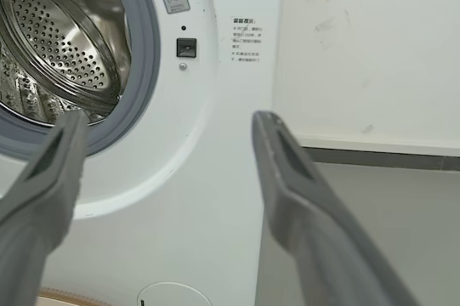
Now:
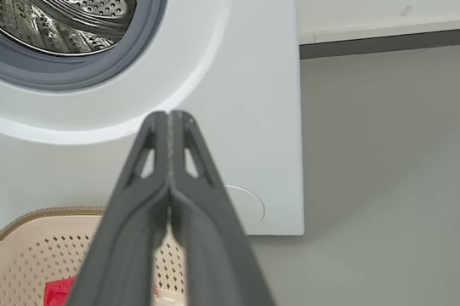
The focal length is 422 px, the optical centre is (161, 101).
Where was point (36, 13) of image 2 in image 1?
[19, 73]
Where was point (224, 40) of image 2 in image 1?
[199, 142]
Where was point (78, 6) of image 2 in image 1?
[63, 73]
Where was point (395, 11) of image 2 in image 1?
[360, 128]
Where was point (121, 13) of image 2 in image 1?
[102, 87]
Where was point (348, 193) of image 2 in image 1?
[298, 305]
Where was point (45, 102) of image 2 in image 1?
[12, 169]
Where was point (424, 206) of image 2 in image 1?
out of view
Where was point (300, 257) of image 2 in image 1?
out of view
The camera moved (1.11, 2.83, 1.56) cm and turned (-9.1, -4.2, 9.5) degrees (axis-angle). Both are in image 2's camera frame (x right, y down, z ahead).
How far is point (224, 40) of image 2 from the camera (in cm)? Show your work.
Match in image 1: (199, 142)
Lens distortion: small
With the camera's turn undone = (199, 142) rotated by (9.1, 4.2, -9.5) degrees = (231, 66)
Disparity in y = 66 - 40 = 26 px
Pixels from centre = 66 - 101 = -35 px
Depth = (focal length * move down - pixels from centre * move ahead) / disparity = (422 * 2.83 - (-35) * 1.56) / 26 = (1194.26 - (-54.6)) / 26 = 1248.86 / 26 = 48.0 cm
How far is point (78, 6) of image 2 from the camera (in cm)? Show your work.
Match in image 1: (63, 73)
Lens distortion: small
With the camera's turn undone = (63, 73) rotated by (9.1, 4.2, -9.5) degrees = (85, 20)
Disparity in y = 20 - 6 = 14 px
Pixels from centre = 20 - 101 = -81 px
Depth = (focal length * move down - pixels from centre * move ahead) / disparity = (422 * 2.83 - (-81) * 1.56) / 14 = (1194.26 - (-126.36)) / 14 = 1320.62 / 14 = 94.3 cm
